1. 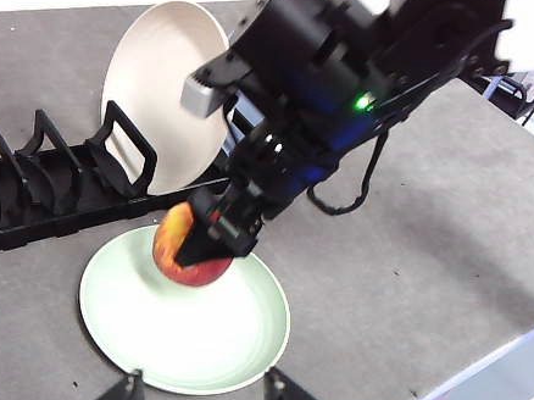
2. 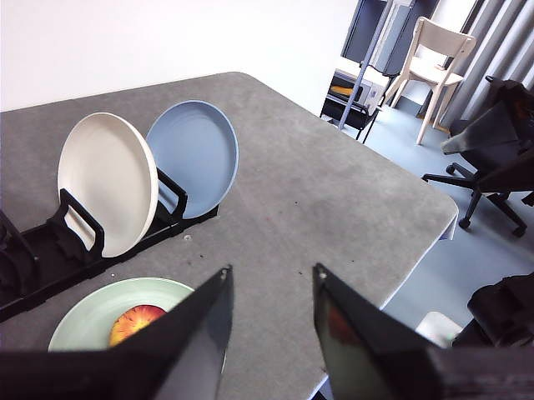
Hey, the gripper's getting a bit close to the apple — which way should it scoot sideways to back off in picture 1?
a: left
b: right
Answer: b: right
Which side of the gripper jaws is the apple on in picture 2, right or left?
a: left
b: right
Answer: a: left
